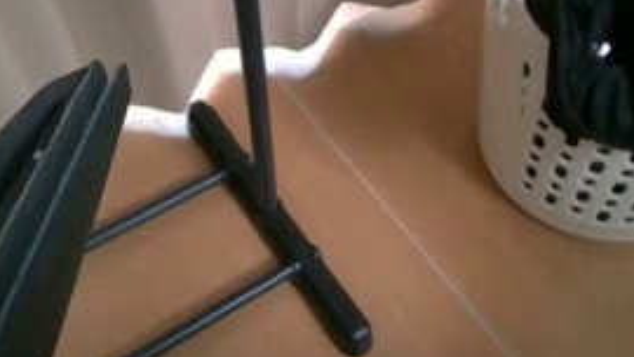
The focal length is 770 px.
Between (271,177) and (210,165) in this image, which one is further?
(210,165)

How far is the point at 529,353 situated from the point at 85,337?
1.667 feet

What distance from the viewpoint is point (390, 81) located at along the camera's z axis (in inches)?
44.44

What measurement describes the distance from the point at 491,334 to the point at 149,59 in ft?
1.770

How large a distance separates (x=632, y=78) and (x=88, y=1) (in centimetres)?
60.7

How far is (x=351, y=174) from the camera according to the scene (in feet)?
3.390

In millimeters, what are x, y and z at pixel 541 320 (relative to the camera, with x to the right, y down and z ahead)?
(266, 166, 913)

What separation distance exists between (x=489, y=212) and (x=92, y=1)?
55.6cm

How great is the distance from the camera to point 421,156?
1050 mm

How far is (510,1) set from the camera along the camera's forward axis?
71.5 cm

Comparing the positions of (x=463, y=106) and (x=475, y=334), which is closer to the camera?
(x=475, y=334)

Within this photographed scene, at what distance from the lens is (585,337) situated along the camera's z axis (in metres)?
0.901

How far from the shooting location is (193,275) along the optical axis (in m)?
0.950

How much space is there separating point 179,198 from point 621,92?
556mm

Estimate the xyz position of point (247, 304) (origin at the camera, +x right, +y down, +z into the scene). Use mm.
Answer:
(-79, 145, 920)

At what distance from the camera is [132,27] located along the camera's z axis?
0.935m

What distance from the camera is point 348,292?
3.070ft

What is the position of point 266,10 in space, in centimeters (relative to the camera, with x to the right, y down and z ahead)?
(-6.9, -23.5, 106.0)

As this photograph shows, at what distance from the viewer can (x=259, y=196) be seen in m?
0.946

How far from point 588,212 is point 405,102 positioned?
32.1 centimetres

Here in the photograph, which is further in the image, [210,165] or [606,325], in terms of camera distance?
[210,165]
